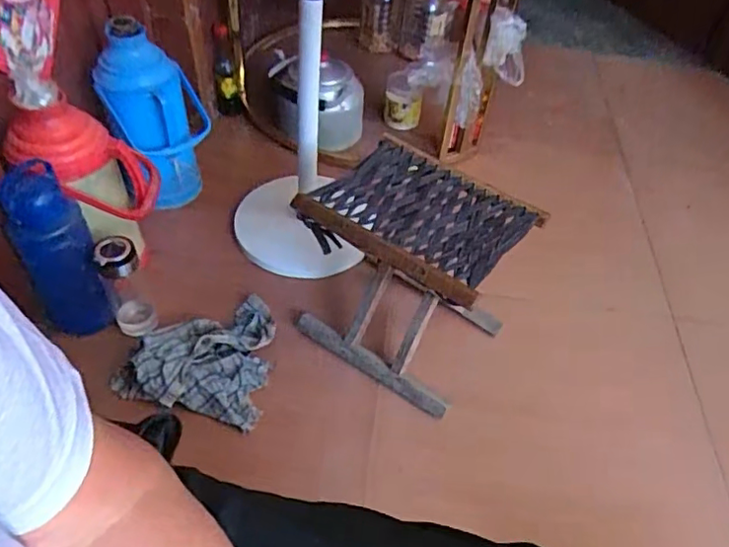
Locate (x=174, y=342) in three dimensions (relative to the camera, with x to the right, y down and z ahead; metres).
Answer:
(-0.313, 0.114, 0.974)

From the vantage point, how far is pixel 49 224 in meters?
0.857

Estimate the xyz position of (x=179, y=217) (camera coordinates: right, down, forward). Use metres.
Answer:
(-0.394, -0.119, 1.257)

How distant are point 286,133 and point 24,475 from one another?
120.8 cm

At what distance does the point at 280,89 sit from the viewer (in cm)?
131.2

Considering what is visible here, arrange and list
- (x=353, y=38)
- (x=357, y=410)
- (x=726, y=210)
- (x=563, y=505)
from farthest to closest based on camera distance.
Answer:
(x=353, y=38) → (x=726, y=210) → (x=357, y=410) → (x=563, y=505)

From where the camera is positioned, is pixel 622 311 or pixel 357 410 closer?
pixel 357 410

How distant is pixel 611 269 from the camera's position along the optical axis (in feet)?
3.874

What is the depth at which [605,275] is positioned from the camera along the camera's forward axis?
3.864ft

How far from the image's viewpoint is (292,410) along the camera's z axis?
1.014m

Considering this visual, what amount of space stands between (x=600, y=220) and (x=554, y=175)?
0.460ft

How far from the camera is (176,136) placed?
1110 mm

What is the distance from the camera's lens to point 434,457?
0.949 m

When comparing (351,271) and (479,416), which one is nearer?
(479,416)

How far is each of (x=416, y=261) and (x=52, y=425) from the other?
566 millimetres

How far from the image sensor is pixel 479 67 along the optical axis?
124.0cm

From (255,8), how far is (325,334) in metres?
0.888

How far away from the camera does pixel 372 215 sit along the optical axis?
850mm

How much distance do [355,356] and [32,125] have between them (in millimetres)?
607

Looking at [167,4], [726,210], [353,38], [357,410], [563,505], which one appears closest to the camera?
[563,505]

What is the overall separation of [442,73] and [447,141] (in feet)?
0.768

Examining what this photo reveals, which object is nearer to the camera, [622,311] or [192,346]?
[192,346]

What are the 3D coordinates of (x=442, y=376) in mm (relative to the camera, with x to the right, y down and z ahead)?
(143, 188, 1032)
